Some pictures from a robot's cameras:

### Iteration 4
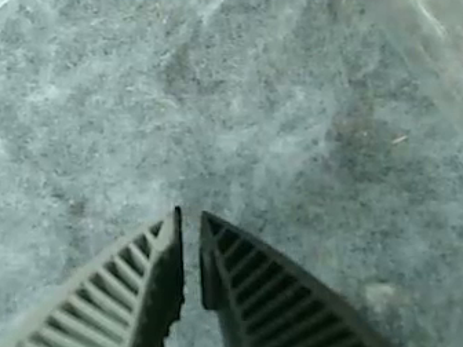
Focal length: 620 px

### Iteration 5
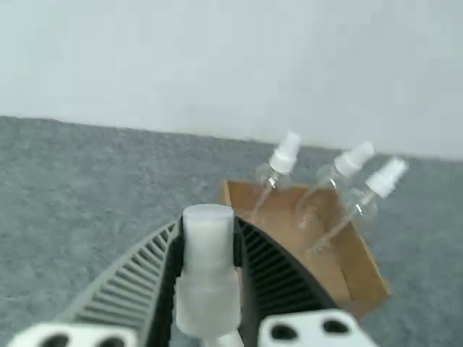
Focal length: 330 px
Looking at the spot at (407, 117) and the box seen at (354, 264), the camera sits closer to the box seen at (354, 264).
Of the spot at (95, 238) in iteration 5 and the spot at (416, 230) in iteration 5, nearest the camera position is the spot at (95, 238) in iteration 5.
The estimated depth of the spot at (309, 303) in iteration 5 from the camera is 0.082m.
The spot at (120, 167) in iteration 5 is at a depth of 0.427m.
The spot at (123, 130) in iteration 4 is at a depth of 0.149m.
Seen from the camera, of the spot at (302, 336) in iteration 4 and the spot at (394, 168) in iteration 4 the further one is the spot at (394, 168) in iteration 4.
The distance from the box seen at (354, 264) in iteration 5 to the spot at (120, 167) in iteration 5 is 0.311m.
